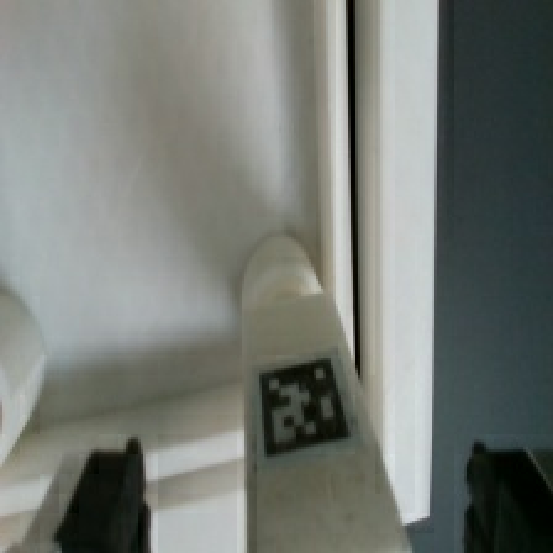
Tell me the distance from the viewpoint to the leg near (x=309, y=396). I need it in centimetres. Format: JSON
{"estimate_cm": 10.0}

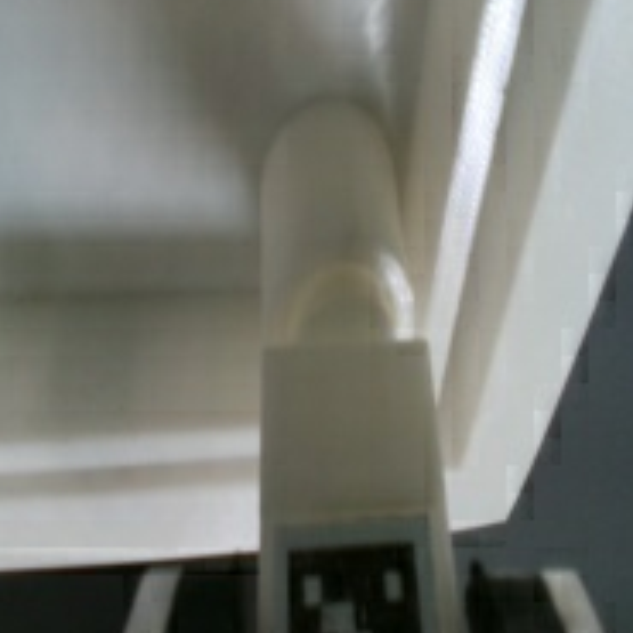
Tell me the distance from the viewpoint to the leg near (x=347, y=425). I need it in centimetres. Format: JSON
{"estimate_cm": 8.0}

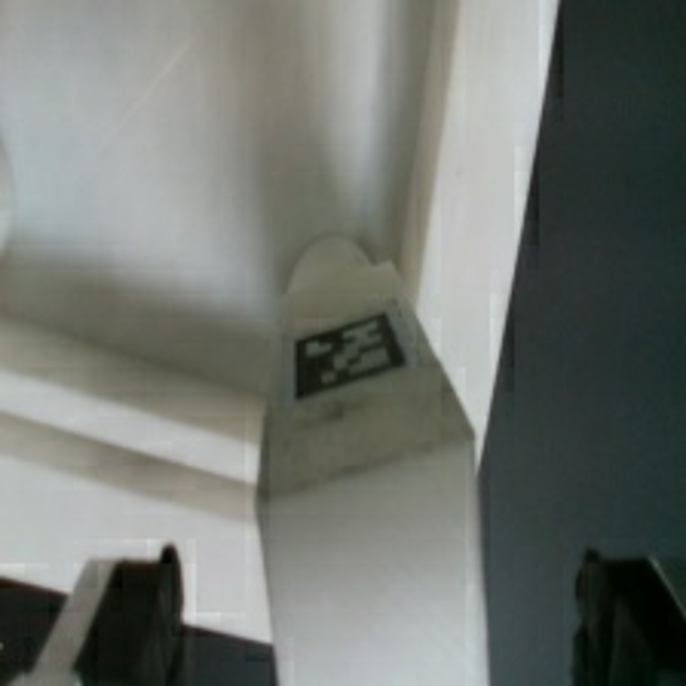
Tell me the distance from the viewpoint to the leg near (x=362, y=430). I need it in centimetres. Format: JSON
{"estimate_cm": 7.8}

